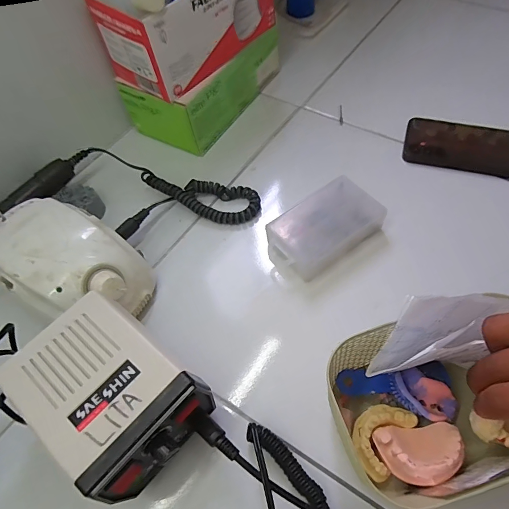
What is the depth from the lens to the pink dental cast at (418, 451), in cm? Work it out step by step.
Opposite edges: (375, 451), (464, 451)
Physical size across the line of sight ≈ 6.7 cm
Size in pixels = 464 - 375 = 89 px
Focal length ≈ 360 px
Distance from the camera = focal length × physical size / size in pixels = 360 × 6.7 / 89 = 27.1 cm
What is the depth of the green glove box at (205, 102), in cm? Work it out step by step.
Opposite edges: (129, 117), (278, 62)
Physical size across the line of sight ≈ 22.3 cm
Size in pixels = √((278 - 129)² + (117 - 62)²) = 159 px
Distance from the camera = focal length × physical size / size in pixels = 360 × 22.3 / 159 = 50.5 cm
